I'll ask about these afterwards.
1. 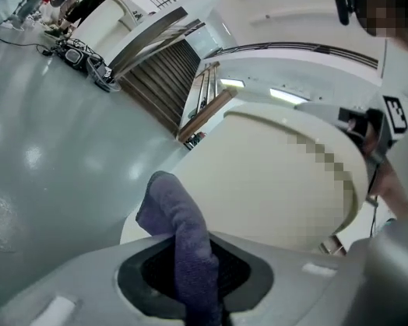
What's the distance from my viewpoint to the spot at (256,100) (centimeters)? Estimated at 319 cm.
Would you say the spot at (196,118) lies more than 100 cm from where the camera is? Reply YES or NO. YES
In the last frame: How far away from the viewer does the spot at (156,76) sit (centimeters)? I'd estimate 178 cm.
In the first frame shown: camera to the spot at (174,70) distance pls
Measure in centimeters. I'd say 234 cm.
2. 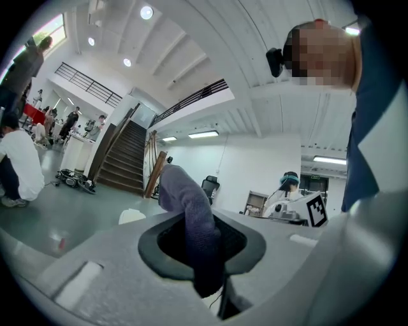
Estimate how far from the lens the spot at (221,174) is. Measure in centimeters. Roughly 258 cm.
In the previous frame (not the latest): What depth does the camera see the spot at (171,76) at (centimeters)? Estimated at 217 cm.
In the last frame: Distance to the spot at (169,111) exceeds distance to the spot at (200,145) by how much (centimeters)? It's 80 cm farther away.
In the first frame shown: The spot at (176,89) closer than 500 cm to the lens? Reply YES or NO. YES
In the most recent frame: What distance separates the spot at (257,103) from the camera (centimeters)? Close to 158 cm.
